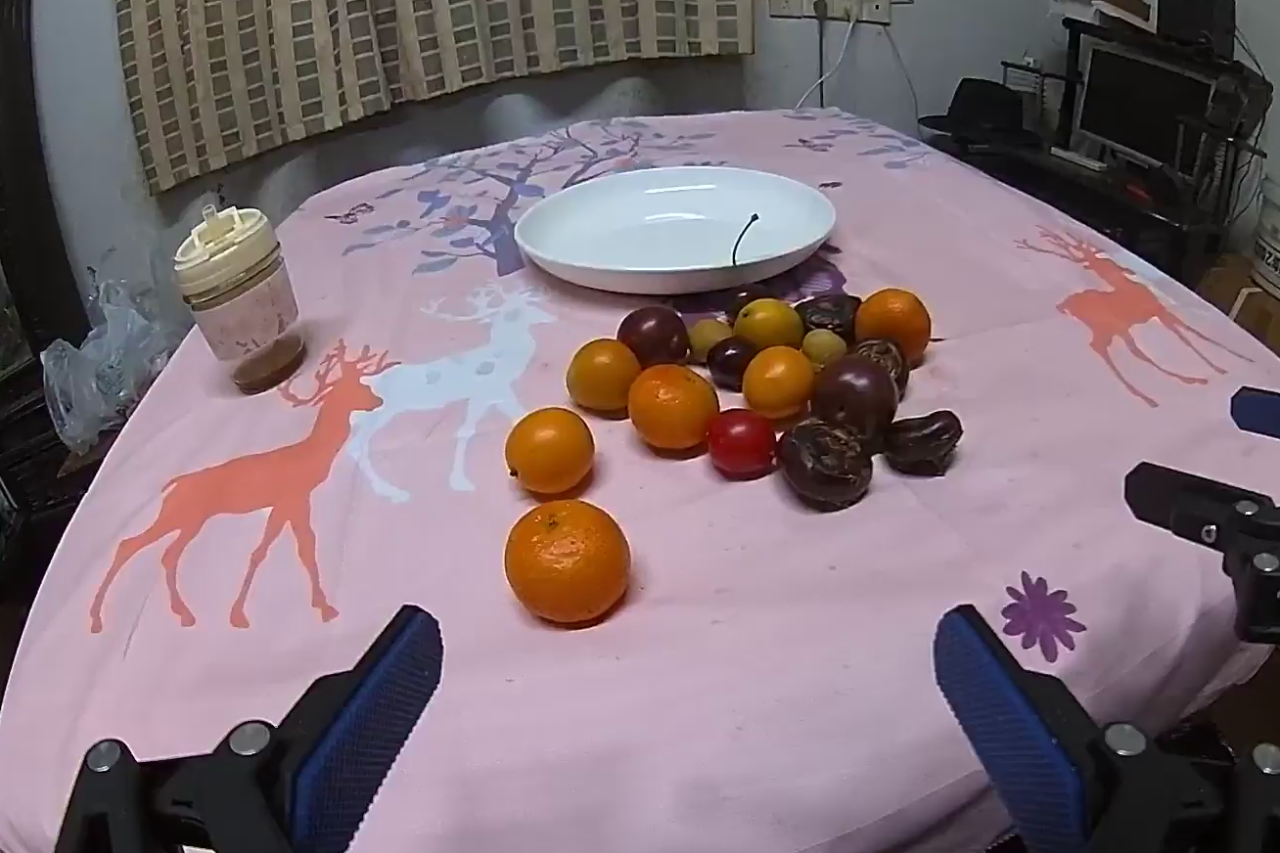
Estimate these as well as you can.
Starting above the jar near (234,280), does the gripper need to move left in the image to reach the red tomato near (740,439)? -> no
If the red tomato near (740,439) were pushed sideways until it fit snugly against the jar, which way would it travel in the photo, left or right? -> left
